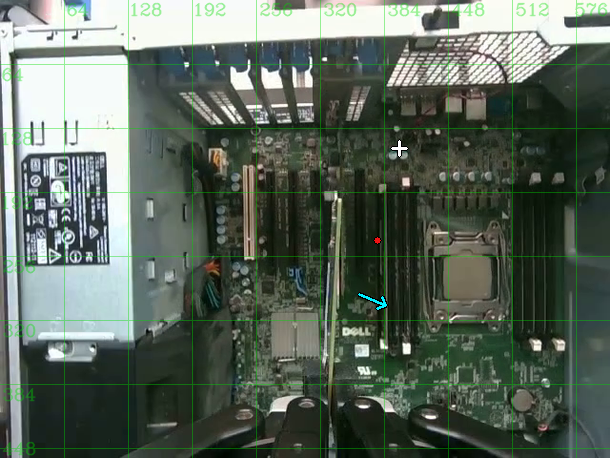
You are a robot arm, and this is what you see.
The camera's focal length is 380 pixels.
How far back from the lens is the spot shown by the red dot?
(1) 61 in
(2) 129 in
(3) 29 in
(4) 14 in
4
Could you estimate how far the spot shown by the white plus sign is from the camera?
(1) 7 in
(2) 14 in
2
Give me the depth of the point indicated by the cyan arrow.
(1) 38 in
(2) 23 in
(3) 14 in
3
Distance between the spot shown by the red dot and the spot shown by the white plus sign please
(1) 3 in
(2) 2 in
1
